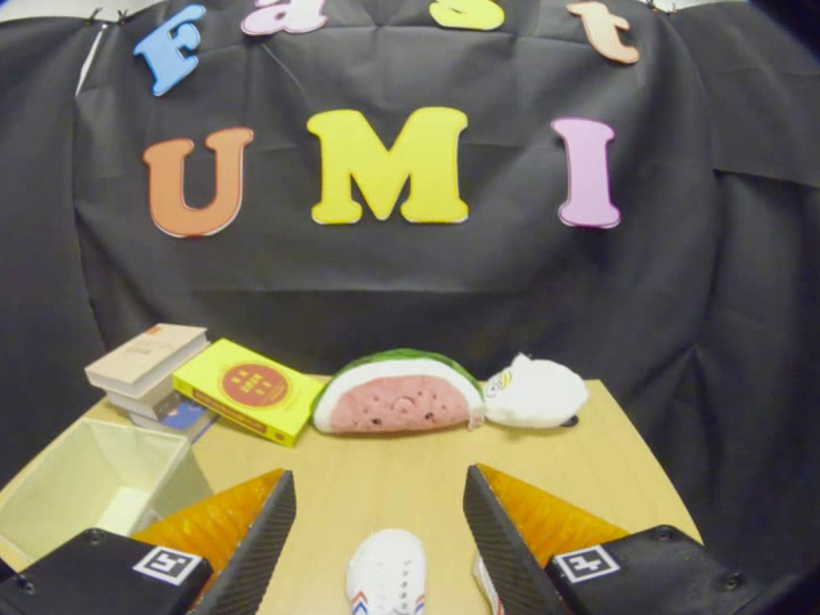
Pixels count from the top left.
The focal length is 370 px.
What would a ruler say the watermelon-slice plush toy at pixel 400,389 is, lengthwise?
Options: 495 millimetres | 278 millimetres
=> 278 millimetres
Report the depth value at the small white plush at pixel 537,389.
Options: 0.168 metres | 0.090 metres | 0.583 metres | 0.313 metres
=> 0.583 metres
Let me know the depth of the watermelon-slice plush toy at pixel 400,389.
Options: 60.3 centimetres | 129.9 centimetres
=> 60.3 centimetres
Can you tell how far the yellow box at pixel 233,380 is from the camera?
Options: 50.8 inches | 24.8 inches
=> 24.8 inches
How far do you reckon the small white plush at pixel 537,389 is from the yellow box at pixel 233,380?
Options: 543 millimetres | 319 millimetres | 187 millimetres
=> 543 millimetres
